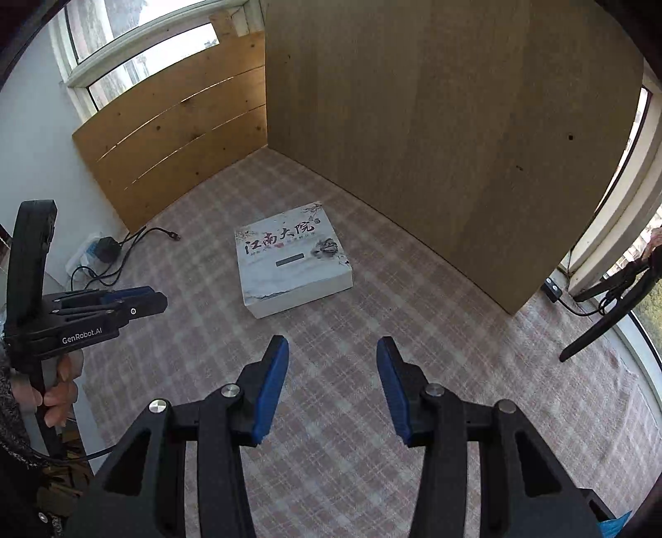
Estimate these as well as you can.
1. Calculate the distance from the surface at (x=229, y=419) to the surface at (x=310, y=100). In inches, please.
15.1 inches
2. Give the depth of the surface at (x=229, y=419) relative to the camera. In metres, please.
0.065 metres
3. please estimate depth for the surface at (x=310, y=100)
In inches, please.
12.1 inches
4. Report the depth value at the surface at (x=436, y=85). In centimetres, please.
17.5 centimetres
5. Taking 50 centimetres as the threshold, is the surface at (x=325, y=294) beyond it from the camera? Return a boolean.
false
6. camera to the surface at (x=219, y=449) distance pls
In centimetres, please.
5.1 centimetres
